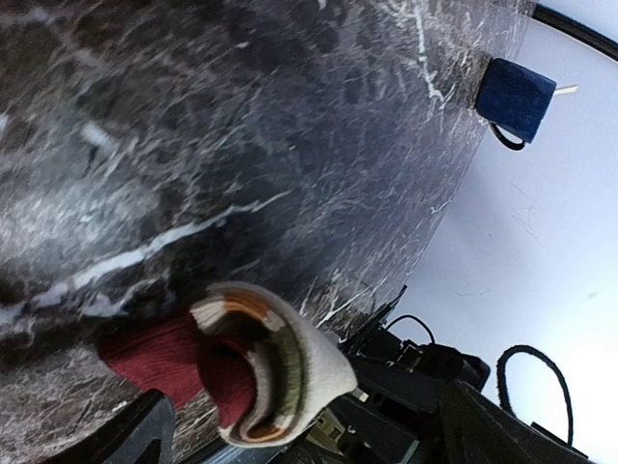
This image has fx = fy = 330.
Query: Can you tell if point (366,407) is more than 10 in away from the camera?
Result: No
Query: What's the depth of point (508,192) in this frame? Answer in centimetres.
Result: I'd say 60.5 cm.
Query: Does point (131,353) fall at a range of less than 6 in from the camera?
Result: Yes
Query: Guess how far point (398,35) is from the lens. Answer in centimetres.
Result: It's 13.9 cm away.
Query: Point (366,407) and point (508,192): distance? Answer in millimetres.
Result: I'd say 629 mm.
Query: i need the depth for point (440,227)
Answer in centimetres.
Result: Estimated at 69.1 cm.
